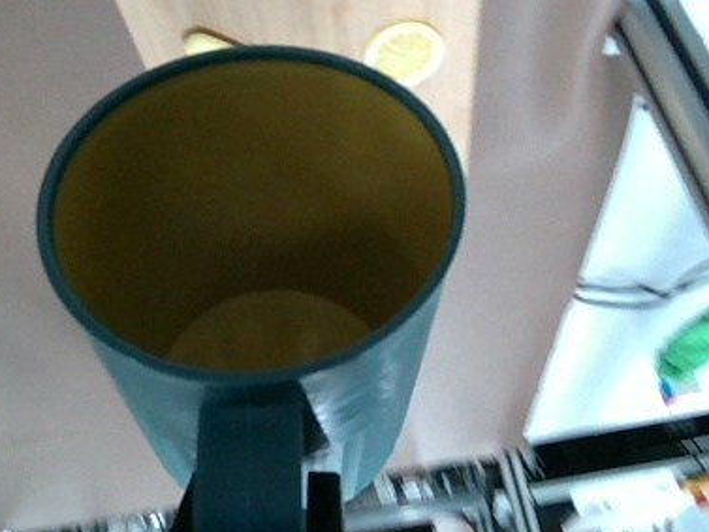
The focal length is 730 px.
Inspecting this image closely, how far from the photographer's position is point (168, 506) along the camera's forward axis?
1.562 m

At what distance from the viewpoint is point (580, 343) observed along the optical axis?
1.137 metres

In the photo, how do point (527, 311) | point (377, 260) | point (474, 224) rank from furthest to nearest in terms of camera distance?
point (527, 311), point (474, 224), point (377, 260)

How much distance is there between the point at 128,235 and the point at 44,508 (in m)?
1.473

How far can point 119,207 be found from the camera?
0.546ft

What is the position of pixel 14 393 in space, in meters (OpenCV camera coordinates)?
(-0.459, 0.172, 0.954)

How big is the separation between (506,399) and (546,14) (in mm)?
883

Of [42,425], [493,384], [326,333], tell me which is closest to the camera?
[326,333]

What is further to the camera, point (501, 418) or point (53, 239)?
point (501, 418)

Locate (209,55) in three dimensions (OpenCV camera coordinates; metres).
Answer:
(-0.032, -0.046, 0.157)

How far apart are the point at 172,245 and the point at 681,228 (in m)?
0.812

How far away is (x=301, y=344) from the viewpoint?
0.213m

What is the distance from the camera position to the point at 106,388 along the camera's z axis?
0.990 m

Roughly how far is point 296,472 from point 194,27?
0.426 m

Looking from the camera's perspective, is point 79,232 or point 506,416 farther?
point 506,416

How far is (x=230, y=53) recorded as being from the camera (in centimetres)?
15.7

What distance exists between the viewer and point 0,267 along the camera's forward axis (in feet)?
2.305

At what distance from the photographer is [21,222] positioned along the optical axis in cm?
65.1

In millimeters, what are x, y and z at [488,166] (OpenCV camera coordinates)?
(124, -94, 694)

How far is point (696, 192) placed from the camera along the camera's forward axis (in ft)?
1.571

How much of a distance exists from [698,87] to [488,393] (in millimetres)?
835

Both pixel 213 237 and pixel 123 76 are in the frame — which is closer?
pixel 213 237

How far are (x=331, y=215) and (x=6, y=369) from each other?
837mm
